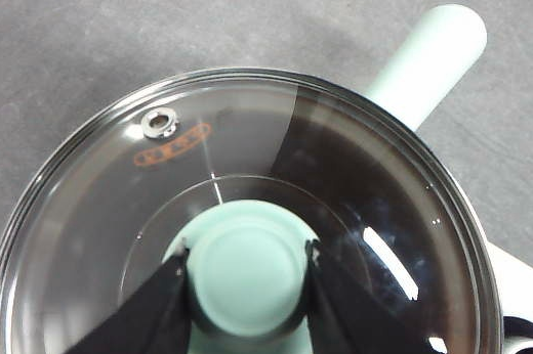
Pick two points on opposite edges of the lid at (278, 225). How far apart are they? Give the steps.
Real size ≈ 15.9 cm
Opposite edges: (7, 228), (478, 224)
Size in pixels = √((478 - 7)² + (228 - 224)²) = 471 px
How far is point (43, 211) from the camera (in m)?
0.17
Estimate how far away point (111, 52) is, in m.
0.35
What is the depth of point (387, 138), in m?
0.17
